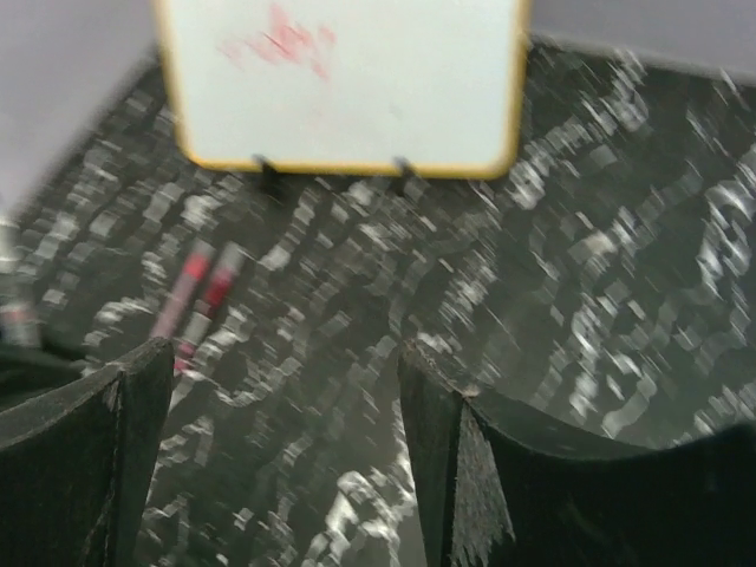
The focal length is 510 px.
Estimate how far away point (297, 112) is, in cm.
50.9
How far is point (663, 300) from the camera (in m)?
0.402
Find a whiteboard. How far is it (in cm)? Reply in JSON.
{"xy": [328, 85], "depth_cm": 48.5}
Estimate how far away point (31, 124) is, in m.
0.682
